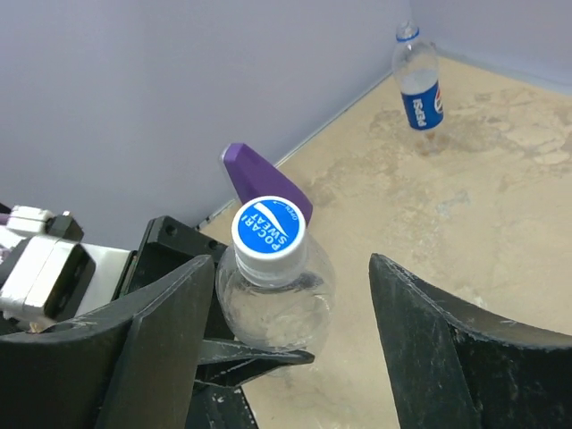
Report the depth value at the point at (367,407). (in mm) A rough figure will do. Just the number.
447
Do you think the point at (322,325) or the point at (364,394) is closer to the camera?
point at (322,325)
Is it the point at (414,209) or the point at (119,385) that's closer to the camera?
point at (119,385)
i need the depth for the point at (142,121)
(in mm) A rough figure will do. Just the number.
662
Along the viewing direction, how far away is the point at (240,307) in mm? A rough figure will do. Just the number.
182
how far is the point at (322,325) from the point at (367,407) in real life
(in mm) A rough figure will do. Just the number.
305
Compute the norm of the vector from the point at (240,307) to the point at (142,121). (in mm) A rough figure will do. Just the number.
592
